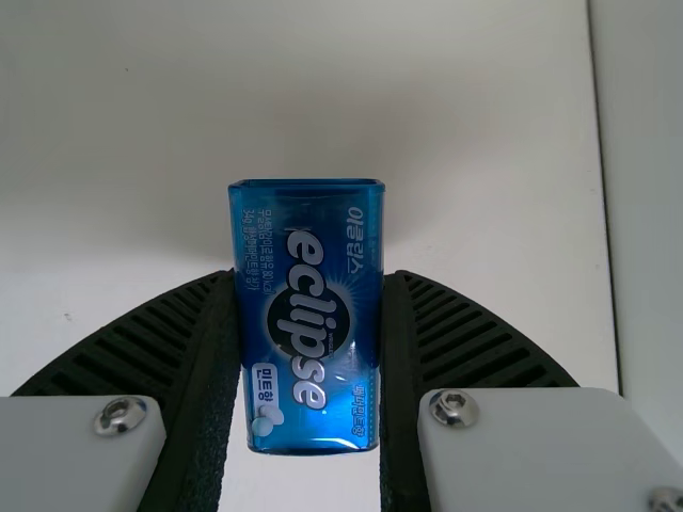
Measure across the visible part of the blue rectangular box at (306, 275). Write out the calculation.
Actual size ≈ 7.1 cm
Endpoints: (306, 179), (306, 453)
Size in pixels = 453 − 179 = 274 px
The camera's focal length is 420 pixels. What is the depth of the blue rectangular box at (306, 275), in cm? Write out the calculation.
Distance from the camera = focal length × actual size / size in pixels = 420 × 7.1 / 274 = 10.9 cm
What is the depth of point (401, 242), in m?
0.166
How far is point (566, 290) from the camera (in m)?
0.177
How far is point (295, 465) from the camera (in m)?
0.171
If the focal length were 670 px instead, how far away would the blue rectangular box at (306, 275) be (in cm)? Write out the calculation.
Distance from the camera = focal length × actual size / size in pixels = 670 × 7.1 / 274 = 17.4 cm
